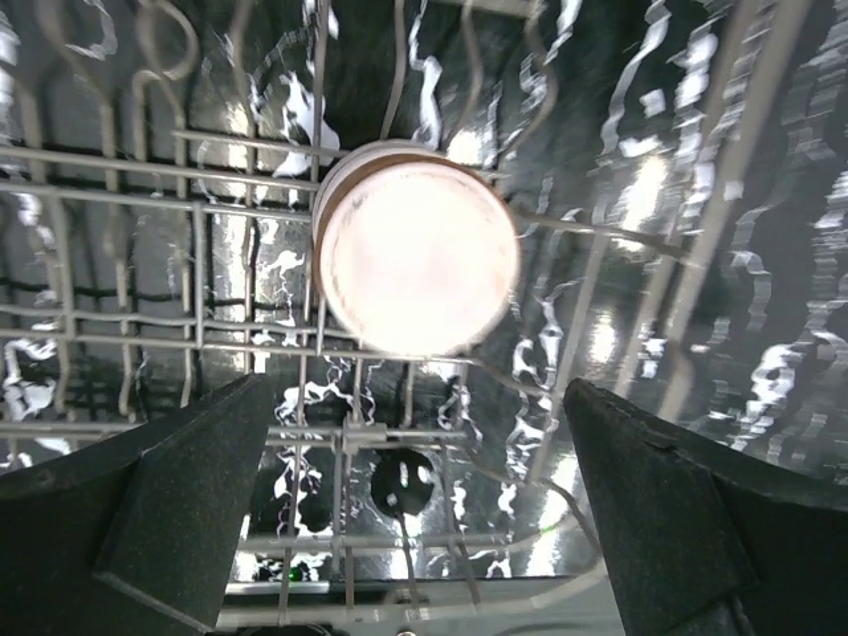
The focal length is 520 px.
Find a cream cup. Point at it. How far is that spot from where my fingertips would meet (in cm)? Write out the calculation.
Where the fingertips would meet: pixel (419, 390), depth ≈ 14.9 cm
Cream cup: pixel (416, 251), depth ≈ 16.4 cm
Forward = object depth − fingertip depth = 16.4 − 14.9 = 1.5 cm
Right of the fingertips ≈ -0.1 cm
Down from the fingertips ≈ -4.2 cm
Straight-line distance = √(forward² + right² + down²) = √(1.5² + (-0.1)² + (-4.2)²) = 4.5 cm
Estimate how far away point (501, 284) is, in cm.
17.5
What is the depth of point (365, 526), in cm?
33.8
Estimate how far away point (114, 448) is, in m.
0.09
